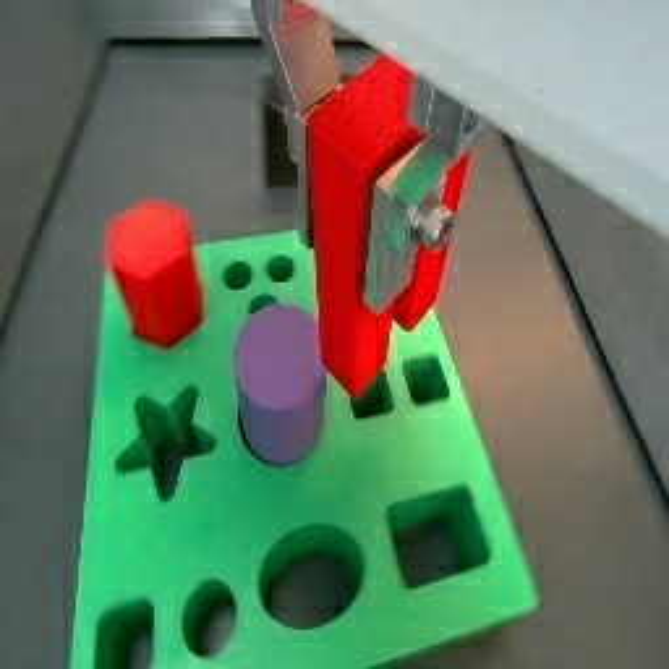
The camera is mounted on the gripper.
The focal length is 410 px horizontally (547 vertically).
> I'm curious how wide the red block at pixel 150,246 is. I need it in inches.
1.7in
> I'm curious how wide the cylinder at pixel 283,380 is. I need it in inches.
1.7in
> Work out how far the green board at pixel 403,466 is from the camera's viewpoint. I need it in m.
0.242m
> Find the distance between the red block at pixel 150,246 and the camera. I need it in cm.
24.1cm
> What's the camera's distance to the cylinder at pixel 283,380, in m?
0.206m
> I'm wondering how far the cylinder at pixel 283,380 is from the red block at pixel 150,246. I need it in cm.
10.6cm
